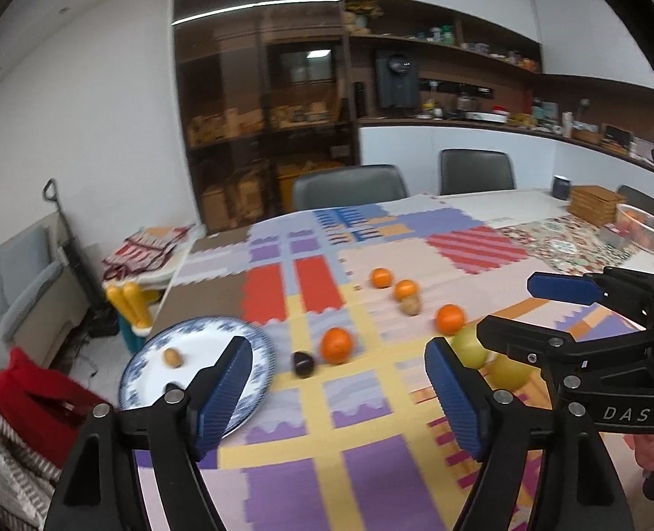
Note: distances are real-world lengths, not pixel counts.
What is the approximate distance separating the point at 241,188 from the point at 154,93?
0.851 metres

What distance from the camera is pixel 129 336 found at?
1214 mm

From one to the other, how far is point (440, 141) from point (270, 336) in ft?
4.392

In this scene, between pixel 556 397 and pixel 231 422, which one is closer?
pixel 556 397

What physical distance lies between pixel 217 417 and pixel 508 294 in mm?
443

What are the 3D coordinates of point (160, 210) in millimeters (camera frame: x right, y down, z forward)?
(-1041, -344, 1511)

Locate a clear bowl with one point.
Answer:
[645, 229]

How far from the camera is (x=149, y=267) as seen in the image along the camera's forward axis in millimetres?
1163

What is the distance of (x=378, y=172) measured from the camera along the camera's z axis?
85.8 centimetres

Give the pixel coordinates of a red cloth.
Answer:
(36, 404)

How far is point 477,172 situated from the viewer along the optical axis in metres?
0.983

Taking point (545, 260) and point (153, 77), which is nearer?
point (545, 260)

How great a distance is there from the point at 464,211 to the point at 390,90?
1.150 m

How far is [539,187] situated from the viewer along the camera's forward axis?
151.8 centimetres

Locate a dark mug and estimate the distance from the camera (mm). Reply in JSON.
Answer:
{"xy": [561, 187], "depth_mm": 772}

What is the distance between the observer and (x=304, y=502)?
0.568 ft

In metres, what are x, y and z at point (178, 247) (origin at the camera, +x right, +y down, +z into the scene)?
(-0.767, -0.094, 1.298)

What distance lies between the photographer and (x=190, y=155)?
3.845 feet

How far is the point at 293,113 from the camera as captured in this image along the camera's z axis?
132.9cm

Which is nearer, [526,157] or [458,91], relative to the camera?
[526,157]
